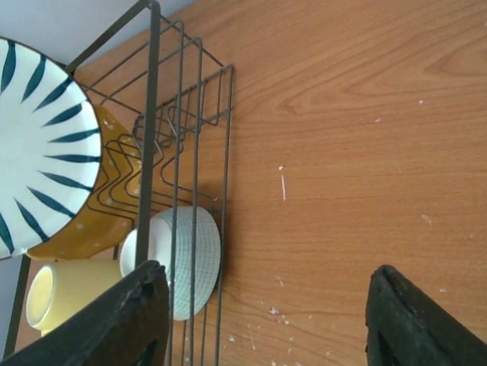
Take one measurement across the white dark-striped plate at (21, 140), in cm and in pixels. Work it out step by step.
Actual span ≈ 19.0 cm
Edges: (22, 45), (22, 252)
Apparent span = 252 - 45 = 207 px
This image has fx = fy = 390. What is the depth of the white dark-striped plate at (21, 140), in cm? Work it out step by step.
Distance = focal length · actual span / apparent span = 390 · 19.0 / 207 = 35.8 cm
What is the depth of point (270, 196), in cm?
36.9
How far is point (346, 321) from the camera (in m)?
0.285
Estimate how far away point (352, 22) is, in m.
0.355
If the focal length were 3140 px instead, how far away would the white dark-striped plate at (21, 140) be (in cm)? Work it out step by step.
Distance = focal length · actual span / apparent span = 3140 · 19.0 / 207 = 288.2 cm
